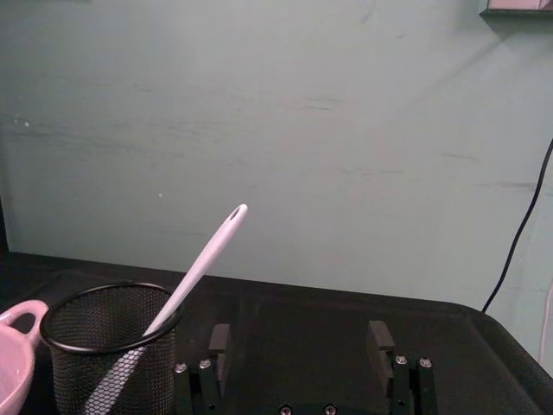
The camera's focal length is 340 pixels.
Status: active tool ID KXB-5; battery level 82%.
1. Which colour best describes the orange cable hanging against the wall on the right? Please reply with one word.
Black
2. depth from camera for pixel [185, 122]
About 0.780 meters.
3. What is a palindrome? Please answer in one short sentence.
A palindrome is a word or phrase that reads the same forwards and backwards.
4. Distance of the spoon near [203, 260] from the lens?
About 0.231 meters.
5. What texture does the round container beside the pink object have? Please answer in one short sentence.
It has a fine mesh texture.
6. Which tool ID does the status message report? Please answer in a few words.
Tool ID KXB-5
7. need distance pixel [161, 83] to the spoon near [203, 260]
About 0.652 meters.
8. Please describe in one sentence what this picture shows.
A black mesh container holding a pale, long-handled utensil stands on a black surface beside a pink object with a handle, with a scuffed, pale grey-green wall behind and dark gripper fingers at the bottom edge.
